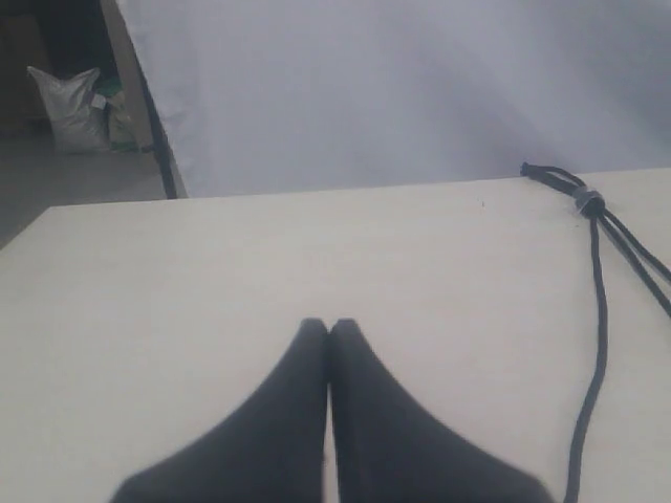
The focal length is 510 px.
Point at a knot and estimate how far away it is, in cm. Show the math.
Position in the image: (590, 203)
Endpoints: (575, 202), (604, 202)
Size in pixels = 604 − 575 = 29 px
Actual size ≈ 3.0 cm
Depth = focal length × actual size ÷ size in pixels = 510 × 3.0 ÷ 29 = 52.8 cm
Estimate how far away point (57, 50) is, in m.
2.190
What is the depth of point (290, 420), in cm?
7.3
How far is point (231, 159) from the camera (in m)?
0.773
